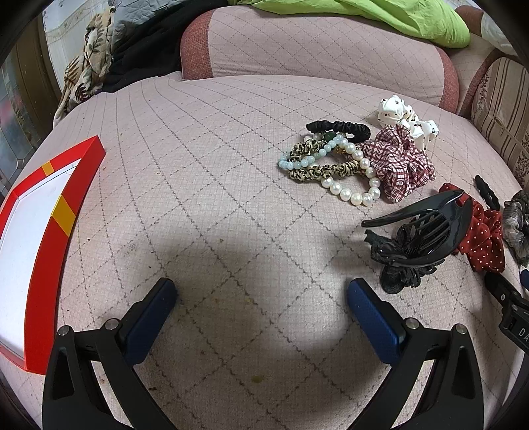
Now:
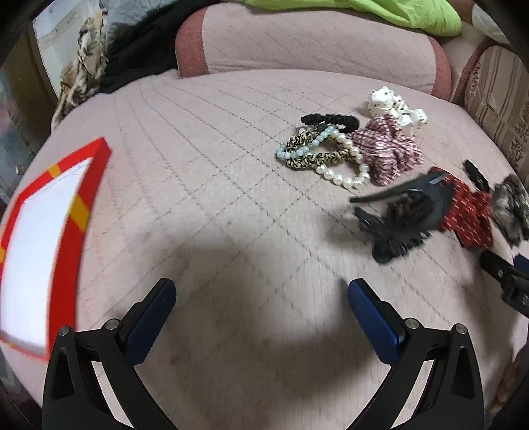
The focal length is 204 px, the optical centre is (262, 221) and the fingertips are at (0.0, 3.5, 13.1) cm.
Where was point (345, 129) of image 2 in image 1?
[354, 139]
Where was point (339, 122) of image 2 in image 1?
[349, 131]
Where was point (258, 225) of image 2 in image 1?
[253, 245]
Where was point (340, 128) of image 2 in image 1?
[349, 138]
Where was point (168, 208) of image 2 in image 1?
[156, 218]
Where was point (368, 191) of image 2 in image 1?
[378, 209]
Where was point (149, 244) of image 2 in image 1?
[133, 258]
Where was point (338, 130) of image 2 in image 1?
[346, 139]
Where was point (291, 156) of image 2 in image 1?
[295, 166]
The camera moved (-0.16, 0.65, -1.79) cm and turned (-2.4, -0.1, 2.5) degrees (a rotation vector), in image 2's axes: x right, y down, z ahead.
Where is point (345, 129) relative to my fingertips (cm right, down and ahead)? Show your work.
Match in image 1: (354, 139)
Lens distortion: too large to triangulate
Estimated depth: about 17.1 cm
Right of the camera: about 7.9 cm
Down from the camera: about -8.9 cm
From the fingertips = (right, down, depth) - fingertips = (7.9, -8.9, 17.1) - (0.0, 3.5, 13.1) = (7.9, -12.4, 4.0) cm
Between the fingers? no
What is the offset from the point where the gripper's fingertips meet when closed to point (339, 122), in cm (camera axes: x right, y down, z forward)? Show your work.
Match in image 1: (349, 131)
Lens distortion: too large to triangulate
Estimated depth: about 16.5 cm
Right of the camera: about 7.1 cm
Down from the camera: about -9.3 cm
From the fingertips = (right, down, depth) - fingertips = (7.1, -9.3, 16.5) - (0.0, 3.5, 13.1) = (7.1, -12.8, 3.4) cm
Between the fingers? no
